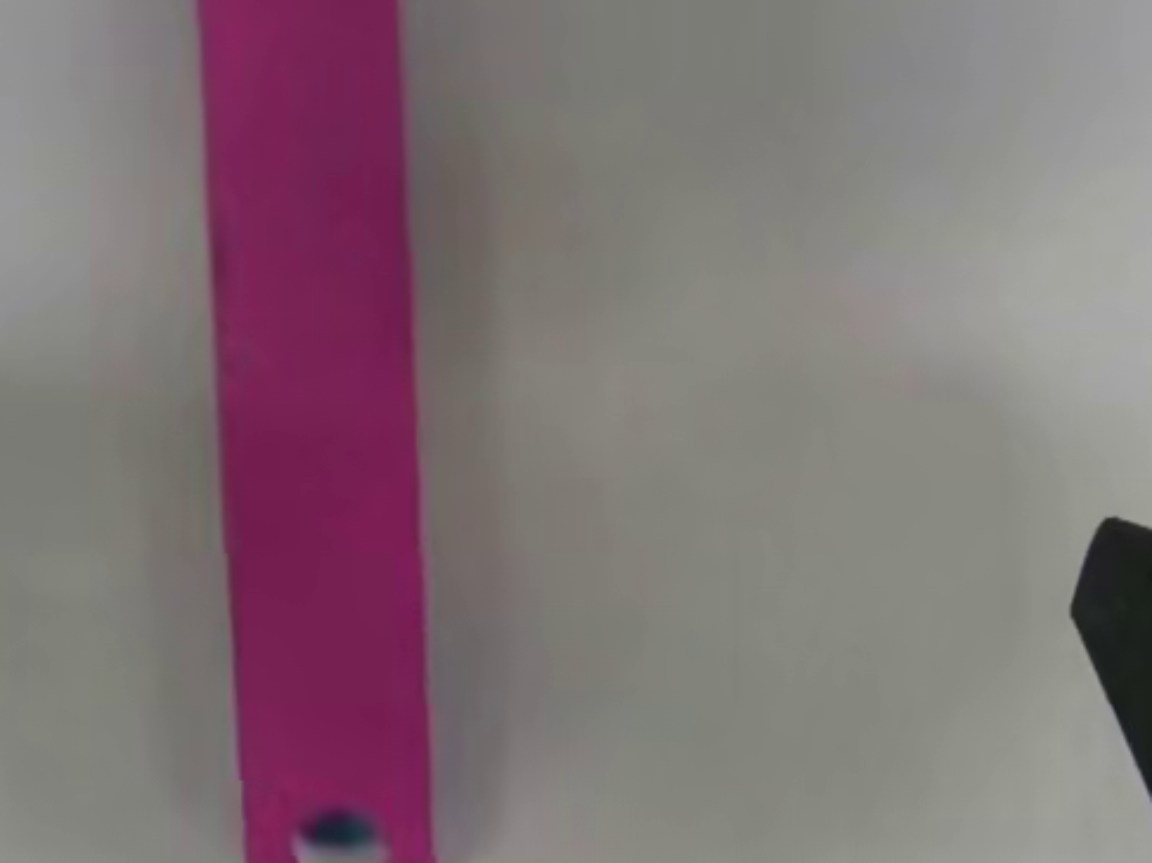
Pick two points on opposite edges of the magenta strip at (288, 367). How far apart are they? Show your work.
Physical size ≈ 2.0 cm
Opposite edges: (215, 371), (416, 362)
Apparent size = √((416 - 215)² + (371 - 362)²) = 201 px
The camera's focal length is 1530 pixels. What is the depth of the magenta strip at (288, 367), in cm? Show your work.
Depth = focal length · physical size / apparent size = 1530 · 2.0 / 201 = 15.2 cm
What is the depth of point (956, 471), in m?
0.165
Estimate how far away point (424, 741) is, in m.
0.160
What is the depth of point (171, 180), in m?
0.164
